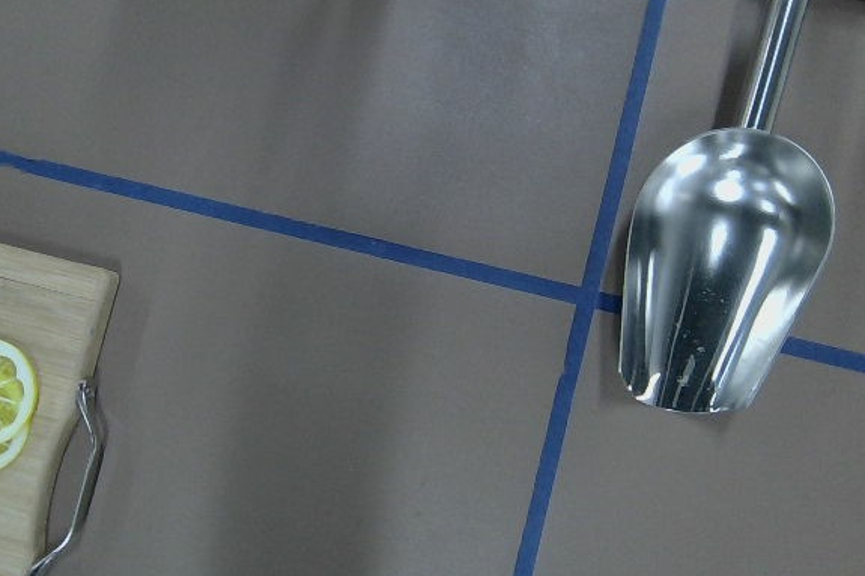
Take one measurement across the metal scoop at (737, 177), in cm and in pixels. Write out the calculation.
Physical size ≈ 8.3 cm
Opposite edges: (679, 147), (834, 227)
Size in pixels = √((834 − 679)² + (227 − 147)²) = 174 px
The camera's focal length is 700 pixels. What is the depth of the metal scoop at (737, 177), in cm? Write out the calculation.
Distance from the camera = focal length × physical size / size in pixels = 700 × 8.3 / 174 = 33.4 cm
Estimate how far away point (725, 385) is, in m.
0.35
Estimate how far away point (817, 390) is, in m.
0.37
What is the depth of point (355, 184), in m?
0.40
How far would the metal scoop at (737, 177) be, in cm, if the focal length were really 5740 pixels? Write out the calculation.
Distance from the camera = focal length × physical size / size in pixels = 5740 × 8.3 / 174 = 273.8 cm
